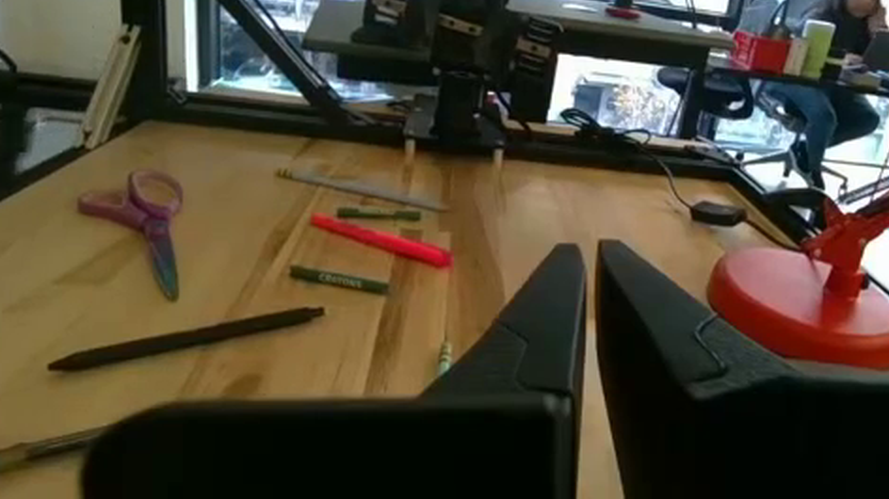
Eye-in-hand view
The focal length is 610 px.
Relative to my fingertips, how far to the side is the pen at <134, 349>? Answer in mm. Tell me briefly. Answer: Best guess: 231 mm left.
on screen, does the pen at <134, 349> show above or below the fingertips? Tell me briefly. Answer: The pen at <134, 349> appears below the fingertips in the picture.
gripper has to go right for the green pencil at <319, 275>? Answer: no
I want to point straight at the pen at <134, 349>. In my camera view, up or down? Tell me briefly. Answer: Shift down, then it points at the pen at <134, 349>.
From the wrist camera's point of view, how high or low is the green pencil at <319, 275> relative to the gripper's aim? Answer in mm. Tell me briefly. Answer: 175 mm down.
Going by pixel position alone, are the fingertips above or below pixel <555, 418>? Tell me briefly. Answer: In the photo, the fingertips are above pixel <555, 418>.
